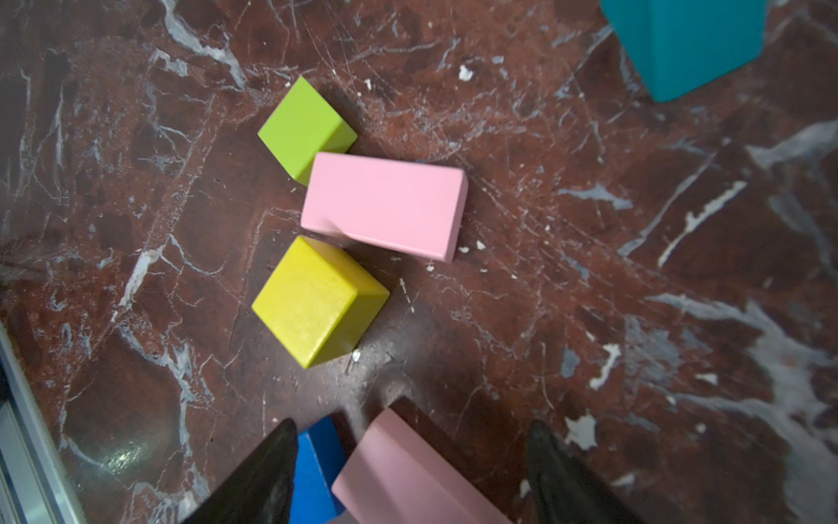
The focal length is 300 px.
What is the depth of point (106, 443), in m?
0.165
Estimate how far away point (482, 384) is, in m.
0.106
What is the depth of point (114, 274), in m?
0.174
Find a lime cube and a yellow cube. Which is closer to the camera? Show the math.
Lime cube: at (306, 129), depth ≈ 12.0 cm
Yellow cube: at (317, 299), depth ≈ 9.5 cm
Depths: 9.5 < 12.0
Answer: yellow cube
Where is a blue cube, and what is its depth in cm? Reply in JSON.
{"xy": [315, 467], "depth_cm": 10.7}
